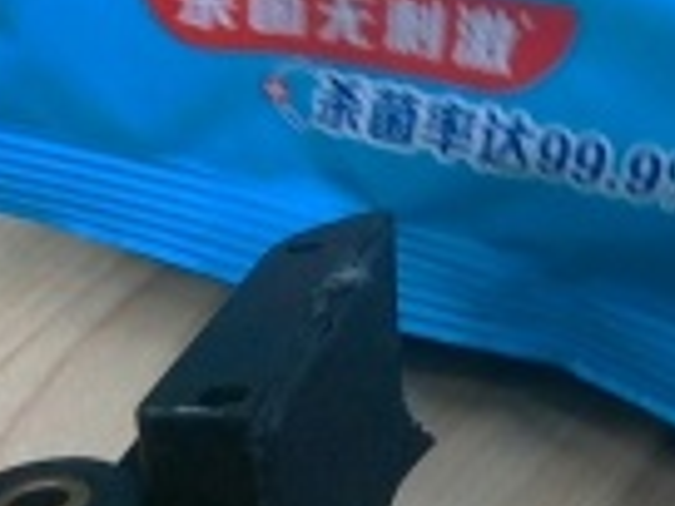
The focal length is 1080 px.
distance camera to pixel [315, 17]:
5.0 inches
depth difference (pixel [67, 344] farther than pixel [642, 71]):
1.8 inches
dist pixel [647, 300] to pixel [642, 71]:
1.1 inches
